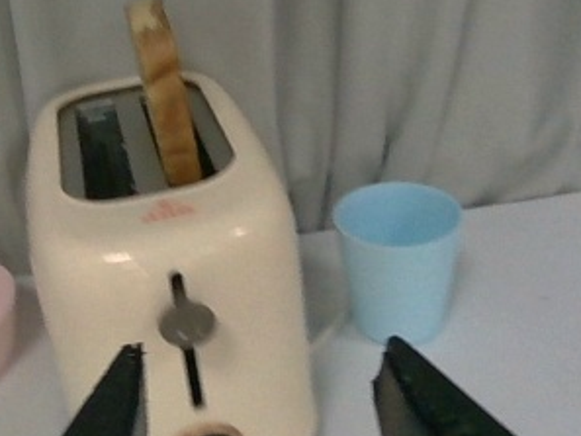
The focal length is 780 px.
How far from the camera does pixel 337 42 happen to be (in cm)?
52.5

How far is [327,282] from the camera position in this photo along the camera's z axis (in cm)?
56.6

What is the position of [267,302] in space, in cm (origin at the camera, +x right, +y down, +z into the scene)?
(-1.2, 3.9, 36.6)

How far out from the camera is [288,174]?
57.4cm

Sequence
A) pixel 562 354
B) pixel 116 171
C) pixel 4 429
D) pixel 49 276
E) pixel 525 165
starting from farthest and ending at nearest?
pixel 525 165, pixel 562 354, pixel 4 429, pixel 116 171, pixel 49 276

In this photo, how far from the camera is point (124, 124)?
0.450 meters

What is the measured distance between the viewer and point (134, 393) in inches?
3.41

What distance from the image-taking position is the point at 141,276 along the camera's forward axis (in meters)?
0.333

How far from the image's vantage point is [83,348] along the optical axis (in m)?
0.351

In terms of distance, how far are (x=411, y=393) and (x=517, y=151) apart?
1.787 ft

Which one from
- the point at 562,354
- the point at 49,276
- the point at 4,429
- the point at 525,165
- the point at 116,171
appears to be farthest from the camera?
the point at 525,165

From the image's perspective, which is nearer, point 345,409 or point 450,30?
point 345,409

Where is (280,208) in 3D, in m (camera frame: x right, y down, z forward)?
(-0.005, -0.005, 0.367)

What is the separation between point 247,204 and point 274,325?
0.200ft

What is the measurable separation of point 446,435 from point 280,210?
0.285 m

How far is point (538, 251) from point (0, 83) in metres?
0.395

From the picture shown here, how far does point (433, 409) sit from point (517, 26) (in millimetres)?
501

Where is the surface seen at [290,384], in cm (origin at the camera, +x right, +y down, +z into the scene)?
(-0.1, 8.2, 39.6)

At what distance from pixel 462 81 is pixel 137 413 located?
1.664 ft

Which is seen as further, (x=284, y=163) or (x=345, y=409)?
(x=284, y=163)

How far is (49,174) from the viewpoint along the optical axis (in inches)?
15.41

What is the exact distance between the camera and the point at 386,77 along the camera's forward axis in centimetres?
53.9
